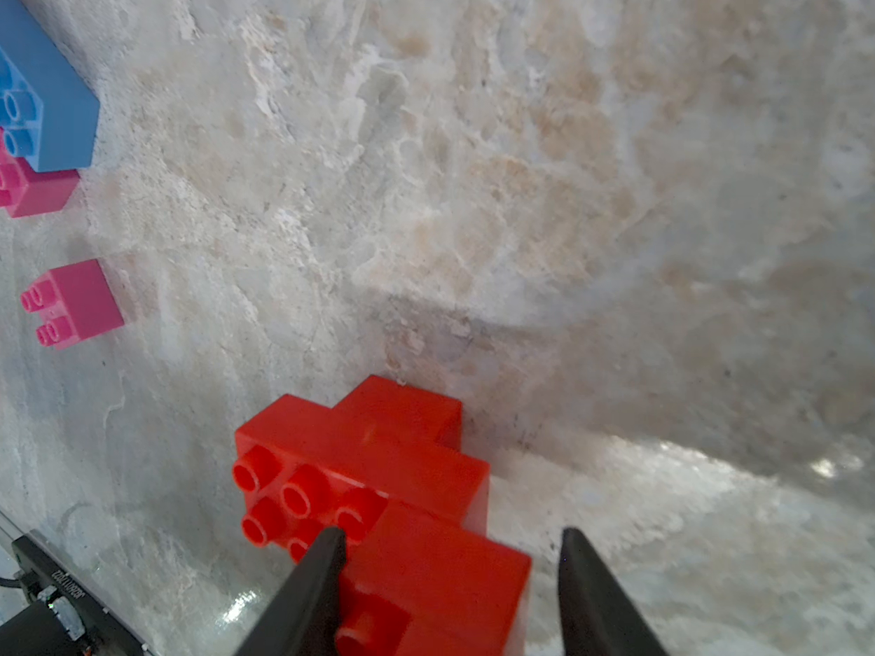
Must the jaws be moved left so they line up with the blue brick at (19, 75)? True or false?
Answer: true
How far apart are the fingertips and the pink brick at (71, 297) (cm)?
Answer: 21.1
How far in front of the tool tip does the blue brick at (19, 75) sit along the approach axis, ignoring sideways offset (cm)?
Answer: 11.7
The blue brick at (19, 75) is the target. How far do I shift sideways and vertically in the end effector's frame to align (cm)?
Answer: 15.9 left, 7.5 up
